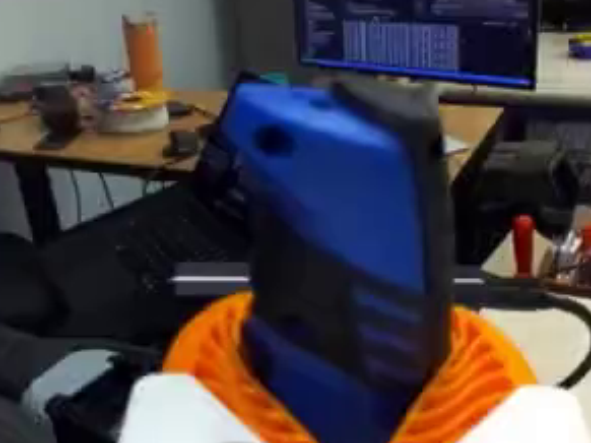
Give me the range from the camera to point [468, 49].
Its depth is about 147.4cm.
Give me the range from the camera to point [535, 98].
Its depth is about 199.6cm.
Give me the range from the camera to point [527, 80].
Its depth is about 140.9cm.
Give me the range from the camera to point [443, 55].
Its depth is about 152.1cm.
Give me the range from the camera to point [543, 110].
Its depth is about 200.3cm.
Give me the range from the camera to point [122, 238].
Its depth is about 113.1cm.
